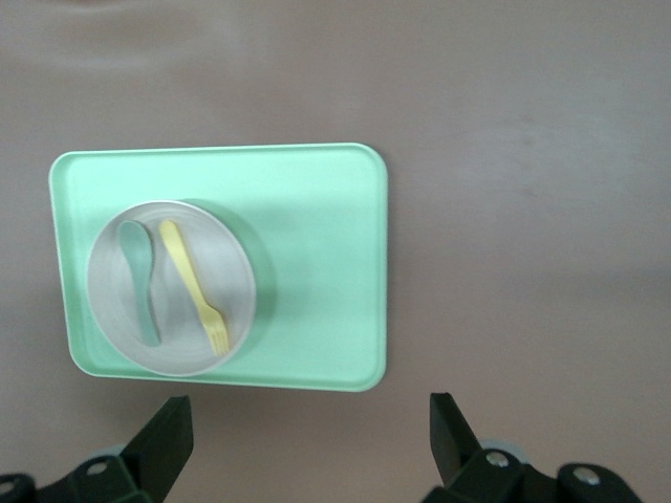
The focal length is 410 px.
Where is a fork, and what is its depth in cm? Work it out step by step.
Pixel: (211, 316)
Edges: (165, 220), (226, 352)
Span in the image = √((226 − 165)² + (352 − 220)²) = 145 px
True span ≈ 16.1 cm
Distance from the camera = focal length × true span / span in the image = 410 × 16.1 / 145 = 45.5 cm
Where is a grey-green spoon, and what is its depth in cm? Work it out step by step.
Pixel: (131, 233)
Edges: (129, 220), (159, 342)
Span in the image = √((159 − 129)² + (342 − 220)²) = 126 px
True span ≈ 14.4 cm
Distance from the camera = focal length × true span / span in the image = 410 × 14.4 / 126 = 46.9 cm
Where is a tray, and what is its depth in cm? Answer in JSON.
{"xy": [304, 206], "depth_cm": 43.0}
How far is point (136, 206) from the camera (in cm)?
43.1
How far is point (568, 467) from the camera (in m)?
0.099
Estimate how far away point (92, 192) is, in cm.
46.2
